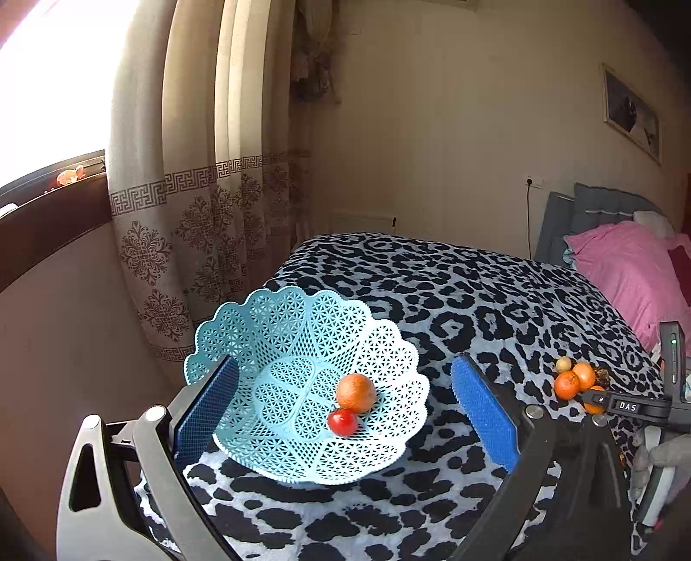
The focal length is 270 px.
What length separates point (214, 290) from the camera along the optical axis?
2.189 feet

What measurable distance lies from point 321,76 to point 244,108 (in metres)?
0.731

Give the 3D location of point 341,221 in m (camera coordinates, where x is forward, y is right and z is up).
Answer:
(1.783, -0.013, 0.422)

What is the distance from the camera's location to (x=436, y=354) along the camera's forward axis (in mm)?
312

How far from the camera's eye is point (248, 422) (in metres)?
0.204

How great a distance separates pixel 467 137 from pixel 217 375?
71.38 inches

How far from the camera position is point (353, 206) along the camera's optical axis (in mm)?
1725

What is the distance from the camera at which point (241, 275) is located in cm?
89.6

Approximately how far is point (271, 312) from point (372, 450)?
7.15 inches

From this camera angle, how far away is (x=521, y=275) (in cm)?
50.0

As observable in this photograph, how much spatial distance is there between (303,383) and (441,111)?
172.5cm

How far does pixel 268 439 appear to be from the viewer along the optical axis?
0.196m

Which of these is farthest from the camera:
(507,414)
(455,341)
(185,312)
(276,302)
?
(185,312)

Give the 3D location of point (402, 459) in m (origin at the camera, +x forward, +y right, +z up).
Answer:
(0.196, 0.053, -0.158)

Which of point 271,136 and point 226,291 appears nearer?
point 226,291

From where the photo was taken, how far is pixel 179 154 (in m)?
0.468

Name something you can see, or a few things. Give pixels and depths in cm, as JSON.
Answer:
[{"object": "small red tomato", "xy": [342, 422], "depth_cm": 21.0}, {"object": "light blue lattice basket", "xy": [259, 341], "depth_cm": 27.7}]

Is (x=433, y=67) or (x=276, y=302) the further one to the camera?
(x=433, y=67)
